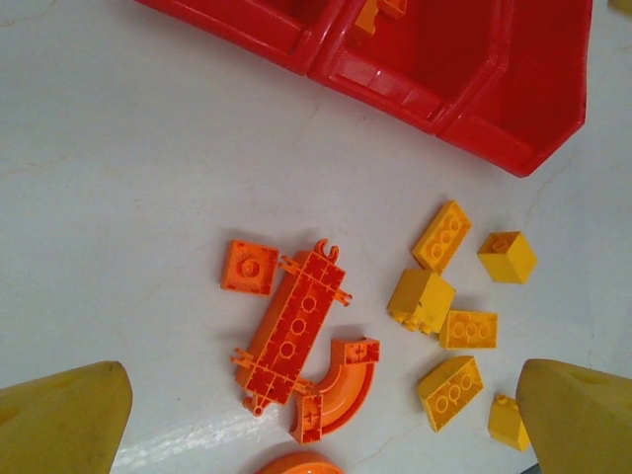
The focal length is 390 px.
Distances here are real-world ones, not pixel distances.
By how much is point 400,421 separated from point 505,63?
286 millimetres

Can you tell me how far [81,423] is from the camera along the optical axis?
7.7 centimetres

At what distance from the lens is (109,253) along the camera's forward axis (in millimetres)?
218

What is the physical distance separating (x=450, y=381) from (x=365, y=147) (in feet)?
0.672

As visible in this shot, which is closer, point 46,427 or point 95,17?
point 46,427

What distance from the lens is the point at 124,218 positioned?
0.732 ft

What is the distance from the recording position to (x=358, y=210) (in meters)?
0.306

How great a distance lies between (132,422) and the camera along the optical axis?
220 millimetres

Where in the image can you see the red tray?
(426, 83)

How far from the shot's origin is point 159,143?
23.4 centimetres

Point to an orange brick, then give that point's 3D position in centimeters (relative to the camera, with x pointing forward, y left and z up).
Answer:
[368, 17], at (27.4, -3.7, 15.6)

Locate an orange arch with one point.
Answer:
(301, 462)

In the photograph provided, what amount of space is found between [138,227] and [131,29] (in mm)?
119

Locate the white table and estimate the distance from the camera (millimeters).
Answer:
(129, 147), 226 millimeters

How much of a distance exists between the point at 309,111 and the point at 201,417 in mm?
220

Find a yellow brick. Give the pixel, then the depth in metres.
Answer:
(504,421), 0.357 metres

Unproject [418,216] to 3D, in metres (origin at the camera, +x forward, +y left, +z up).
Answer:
(0.336, -0.088, 0.017)

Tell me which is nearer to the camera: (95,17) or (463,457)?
(95,17)

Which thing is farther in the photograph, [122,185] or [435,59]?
[435,59]

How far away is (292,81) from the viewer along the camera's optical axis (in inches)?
11.10

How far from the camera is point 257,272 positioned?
0.820 ft

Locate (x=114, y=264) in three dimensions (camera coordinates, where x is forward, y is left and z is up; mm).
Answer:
(219, 115, -16)
